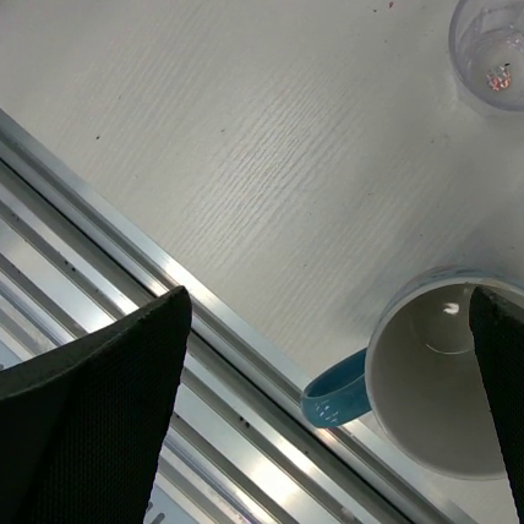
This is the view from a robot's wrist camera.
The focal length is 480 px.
Prompt: What is the current distance between the fingertips and the mug seen at [416, 374] in cm? A rough figure will do.
Response: 11 centimeters.

